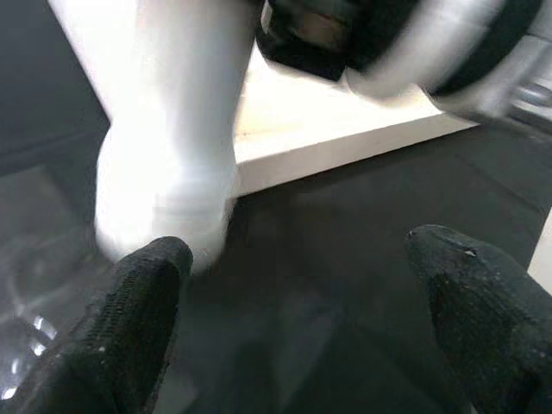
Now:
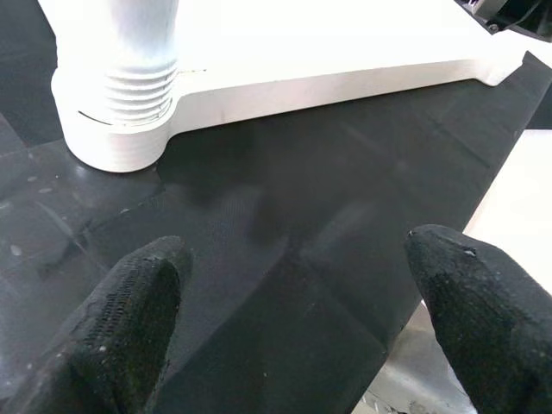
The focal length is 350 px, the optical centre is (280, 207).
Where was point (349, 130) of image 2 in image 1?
[390, 184]
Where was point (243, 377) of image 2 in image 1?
out of view
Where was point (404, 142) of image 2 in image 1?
[446, 192]
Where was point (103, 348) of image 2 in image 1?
on the gripper
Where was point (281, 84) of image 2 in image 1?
[322, 145]
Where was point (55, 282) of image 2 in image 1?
hidden
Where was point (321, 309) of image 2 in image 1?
[384, 381]
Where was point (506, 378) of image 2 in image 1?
on the gripper
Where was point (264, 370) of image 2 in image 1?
out of view
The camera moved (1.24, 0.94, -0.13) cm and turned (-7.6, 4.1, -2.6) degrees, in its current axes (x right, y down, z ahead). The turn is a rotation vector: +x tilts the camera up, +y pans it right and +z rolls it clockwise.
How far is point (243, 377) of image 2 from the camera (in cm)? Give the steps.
Same point in image 1: out of view, so can't triangulate
Estimated depth ≈ 14.2 cm
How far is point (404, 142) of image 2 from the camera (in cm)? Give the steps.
Same point in image 1: (446, 192)
Lens distortion: small
With the camera's turn undone = (446, 192) rotated by (7.6, -4.1, 2.6) degrees = (420, 153)
Parallax in x = 420 − 404 = 16 px
Pixels from centre = 420 − 280 = 140 px
Depth = (focal length × move right − pixels from centre × move ahead) / parallax = (350 × 1.24 − 140 × (-0.13)) / 16 = (434 − (-18.2)) / 16 = 452.2 / 16 = 28.3 cm
